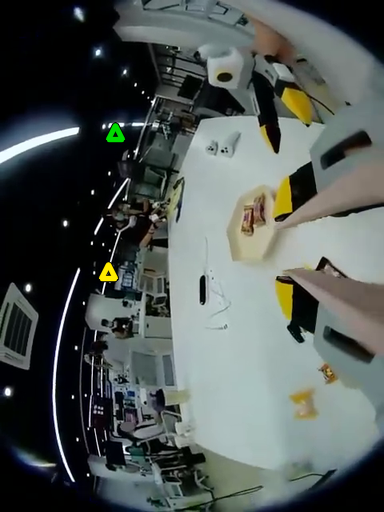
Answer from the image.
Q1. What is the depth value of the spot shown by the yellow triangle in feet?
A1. 16.9

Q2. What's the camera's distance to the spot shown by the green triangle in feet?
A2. 12.0

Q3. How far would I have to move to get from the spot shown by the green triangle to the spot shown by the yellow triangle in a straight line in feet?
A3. 14.7

